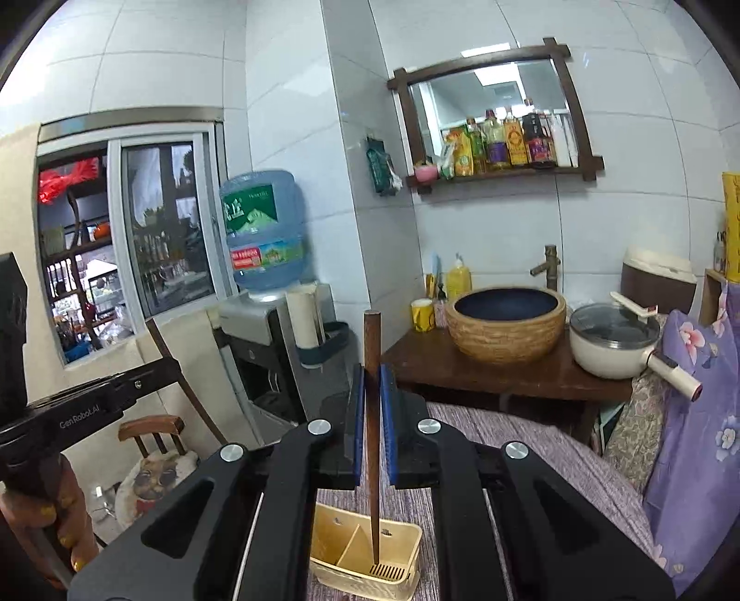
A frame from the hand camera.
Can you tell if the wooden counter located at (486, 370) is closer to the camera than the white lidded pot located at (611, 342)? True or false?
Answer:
false
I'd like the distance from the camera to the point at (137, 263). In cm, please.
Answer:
73.5 centimeters
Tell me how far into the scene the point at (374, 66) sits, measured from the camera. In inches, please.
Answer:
35.1 inches
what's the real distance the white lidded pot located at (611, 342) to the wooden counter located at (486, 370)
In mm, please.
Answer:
351 millimeters
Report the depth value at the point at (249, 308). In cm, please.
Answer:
81.4 centimeters
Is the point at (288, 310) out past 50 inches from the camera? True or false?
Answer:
false
